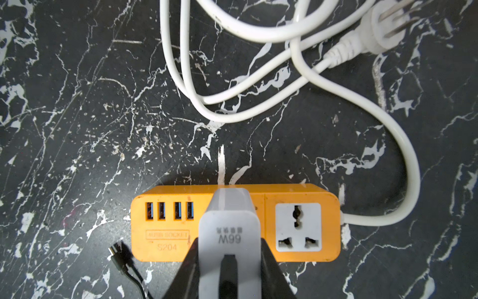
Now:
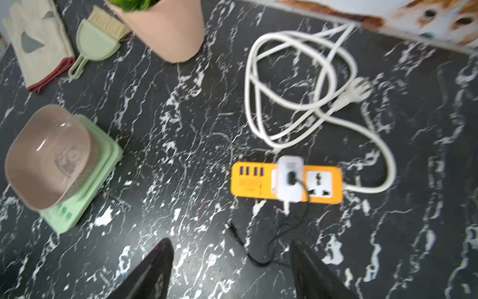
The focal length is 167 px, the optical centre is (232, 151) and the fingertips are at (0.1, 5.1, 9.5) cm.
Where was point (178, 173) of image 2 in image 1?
[31, 148]
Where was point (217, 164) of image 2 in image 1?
[105, 138]
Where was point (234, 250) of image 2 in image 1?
[125, 288]
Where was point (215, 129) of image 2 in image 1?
[104, 70]
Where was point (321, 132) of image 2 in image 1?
[296, 100]
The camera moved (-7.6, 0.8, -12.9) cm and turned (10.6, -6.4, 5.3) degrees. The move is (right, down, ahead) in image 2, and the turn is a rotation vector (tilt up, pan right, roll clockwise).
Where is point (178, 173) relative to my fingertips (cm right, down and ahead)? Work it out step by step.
Same point in image 1: (31, 148)
Lens distortion: small
Without the rotation = (31, 148) rotated by (-10.6, 6.4, -5.3) degrees = (70, 194)
Disparity in x = 70 - 178 = -108 px
Pixels from centre = 70 - 232 = -162 px
Depth = (focal length * move right - pixels from centre * move ahead) / disparity = (167 * (-7.6) - (-162) * (-12.9)) / (-108) = (-1269.2 - 2089.8) / (-108) = -3359 / (-108) = 31.1 cm
Right of the camera ≈ -9.9 cm
Down from the camera ≈ 3.8 cm
Offset = (right, down, depth) - fingertips = (-9.9, 3.8, 31.1) - (0.1, 5.1, 9.5) = (-10.0, -1.3, 21.6) cm
Between the fingers? no
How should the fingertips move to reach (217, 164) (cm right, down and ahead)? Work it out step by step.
Same point in image 1: (105, 138)
Lens distortion: small
Without the rotation = (105, 138) rotated by (-10.6, 6.4, -5.3) degrees = (132, 179)
Disparity in x = 132 - 217 = -85 px
Pixels from centre = 132 - 232 = -100 px
Depth = (focal length * move right - pixels from centre * move ahead) / disparity = (167 * (-7.6) - (-100) * (-12.9)) / (-85) = (-1269.2 - 1290) / (-85) = -2559.2 / (-85) = 30.1 cm
Right of the camera ≈ -2.6 cm
Down from the camera ≈ 2.1 cm
Offset = (right, down, depth) - fingertips = (-2.6, 2.1, 30.1) - (0.1, 5.1, 9.5) = (-2.7, -3.0, 20.6) cm
Between the fingers? no
